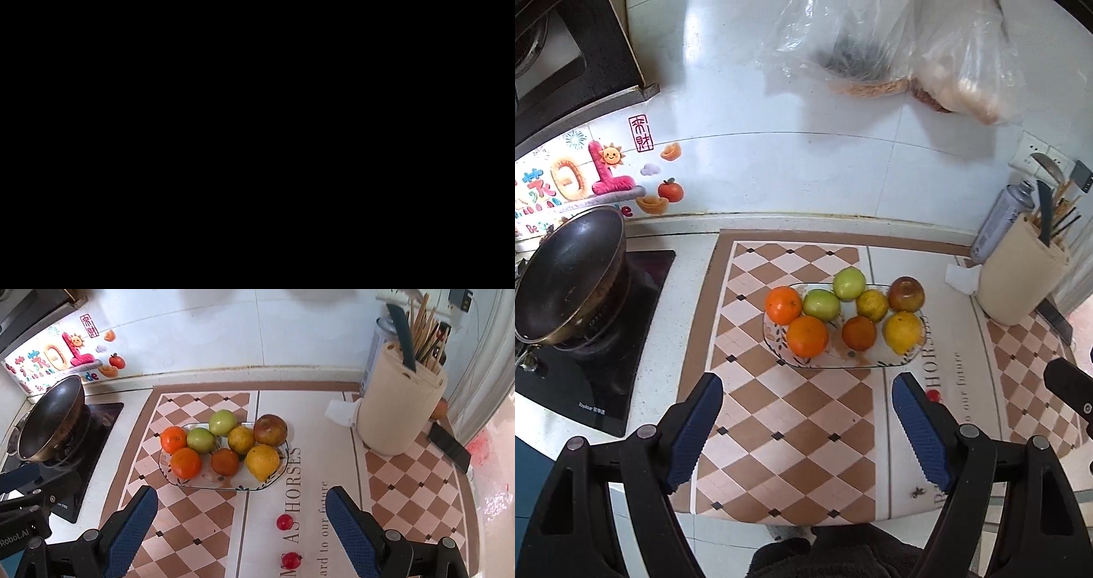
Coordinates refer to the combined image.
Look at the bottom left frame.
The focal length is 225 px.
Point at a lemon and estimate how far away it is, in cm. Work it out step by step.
Location: (262, 462)
Edge pixels: (250, 473), (275, 448)
Span in the image = √((275 − 250)² + (473 − 448)²) = 35 px
Real span ≈ 6.3 cm
Distance = focal length × real span ÷ span in the image = 225 × 6.3 ÷ 35 = 40.5 cm
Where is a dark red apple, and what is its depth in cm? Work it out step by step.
Location: (270, 429)
Edge pixels: (254, 426), (287, 434)
Span in the image = √((287 − 254)² + (434 − 426)²) = 34 px
Real span ≈ 6.5 cm
Distance = focal length × real span ÷ span in the image = 225 × 6.5 ÷ 34 = 43.0 cm
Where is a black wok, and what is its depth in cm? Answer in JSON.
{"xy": [52, 423], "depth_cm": 55.3}
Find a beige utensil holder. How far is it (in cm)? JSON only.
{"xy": [400, 412], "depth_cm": 32.5}
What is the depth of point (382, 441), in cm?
39.5
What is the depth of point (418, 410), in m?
0.300
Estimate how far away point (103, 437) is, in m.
0.566
